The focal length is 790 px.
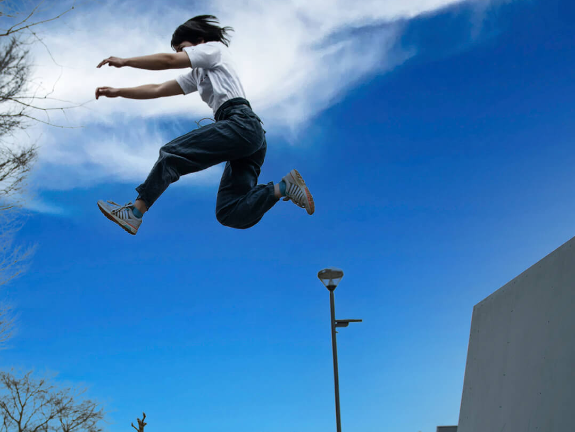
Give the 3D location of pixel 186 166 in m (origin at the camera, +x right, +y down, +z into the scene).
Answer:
(-0.53, -0.26, 4.14)

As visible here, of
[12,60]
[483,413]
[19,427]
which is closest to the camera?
[483,413]

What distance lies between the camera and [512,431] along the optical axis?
15.3 feet

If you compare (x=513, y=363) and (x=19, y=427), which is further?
(x=19, y=427)

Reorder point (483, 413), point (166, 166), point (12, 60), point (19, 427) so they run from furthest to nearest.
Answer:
point (19, 427) > point (12, 60) > point (483, 413) > point (166, 166)

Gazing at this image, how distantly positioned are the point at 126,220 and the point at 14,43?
23.6 ft

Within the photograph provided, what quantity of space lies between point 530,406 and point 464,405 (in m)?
1.43

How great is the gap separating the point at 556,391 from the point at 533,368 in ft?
1.27

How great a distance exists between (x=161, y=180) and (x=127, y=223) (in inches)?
11.6

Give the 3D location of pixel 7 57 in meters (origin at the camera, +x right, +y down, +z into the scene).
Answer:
(-3.78, -2.14, 10.18)

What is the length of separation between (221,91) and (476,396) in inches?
107

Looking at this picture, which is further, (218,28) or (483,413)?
(483,413)

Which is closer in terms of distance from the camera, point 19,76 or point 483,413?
point 483,413

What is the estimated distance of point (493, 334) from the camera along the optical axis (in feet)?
17.7

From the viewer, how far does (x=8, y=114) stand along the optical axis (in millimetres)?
9543

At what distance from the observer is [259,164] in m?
4.61

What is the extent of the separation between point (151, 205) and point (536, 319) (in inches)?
84.6

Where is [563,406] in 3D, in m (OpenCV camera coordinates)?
(1.24, 0.88, 3.98)

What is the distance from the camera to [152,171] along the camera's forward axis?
13.6 ft

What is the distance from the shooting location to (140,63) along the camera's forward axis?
13.7 feet

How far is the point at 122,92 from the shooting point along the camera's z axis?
15.0 feet

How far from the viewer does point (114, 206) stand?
13.5ft

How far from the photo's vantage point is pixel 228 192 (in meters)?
4.51
